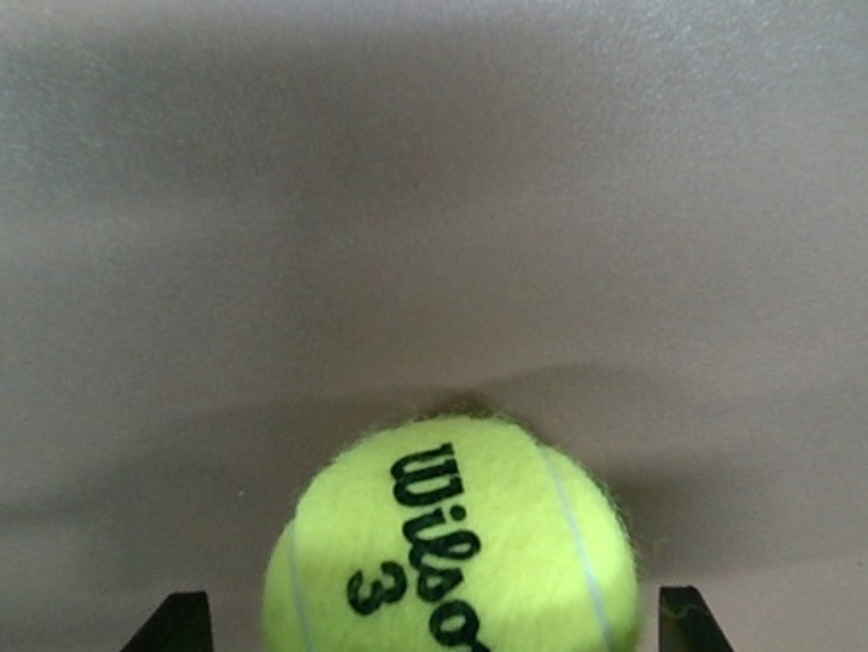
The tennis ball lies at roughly 11.3 cm from the camera.
